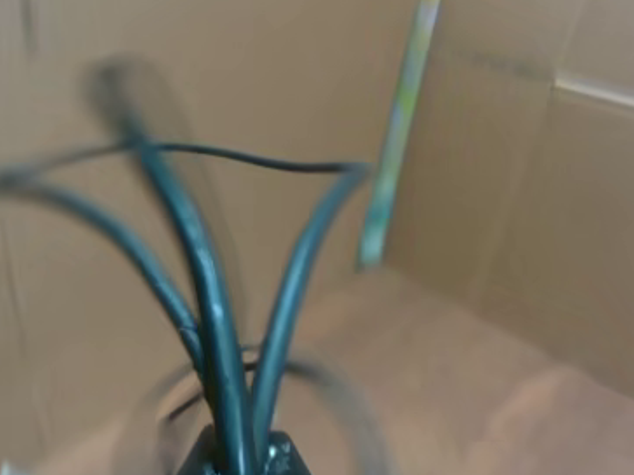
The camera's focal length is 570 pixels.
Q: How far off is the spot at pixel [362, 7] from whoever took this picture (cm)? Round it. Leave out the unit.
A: 83
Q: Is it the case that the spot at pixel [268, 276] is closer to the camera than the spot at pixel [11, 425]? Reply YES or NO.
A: NO.
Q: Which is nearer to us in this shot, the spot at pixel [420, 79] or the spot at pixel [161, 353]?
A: spot at pixel [161, 353]
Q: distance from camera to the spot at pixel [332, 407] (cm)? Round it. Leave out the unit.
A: 85
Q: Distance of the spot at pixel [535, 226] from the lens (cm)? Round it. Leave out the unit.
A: 98
